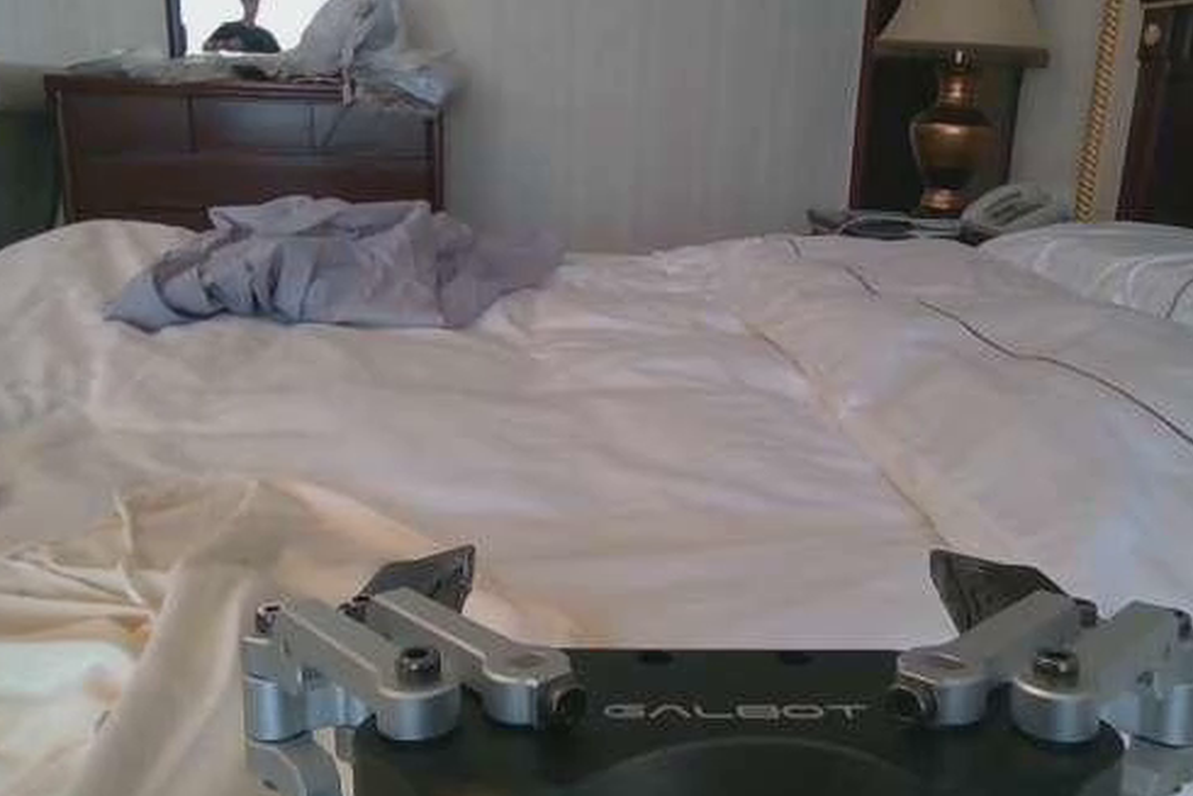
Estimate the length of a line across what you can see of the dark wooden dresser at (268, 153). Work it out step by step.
Physical span ≈ 113.1 cm
Edges: (62, 148), (442, 159)
Span in pixels = √((442 − 62)² + (159 − 148)²) = 380 px
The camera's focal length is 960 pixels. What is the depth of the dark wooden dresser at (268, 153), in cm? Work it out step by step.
Depth = focal length × physical span / span in pixels = 960 × 113.1 / 380 = 285.7 cm
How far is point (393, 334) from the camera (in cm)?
107.1
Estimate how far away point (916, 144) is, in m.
2.50
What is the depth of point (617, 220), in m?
3.71
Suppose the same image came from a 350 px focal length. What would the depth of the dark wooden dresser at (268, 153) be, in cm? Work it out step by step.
Depth = focal length × physical span / span in pixels = 350 × 113.1 / 380 = 104.2 cm
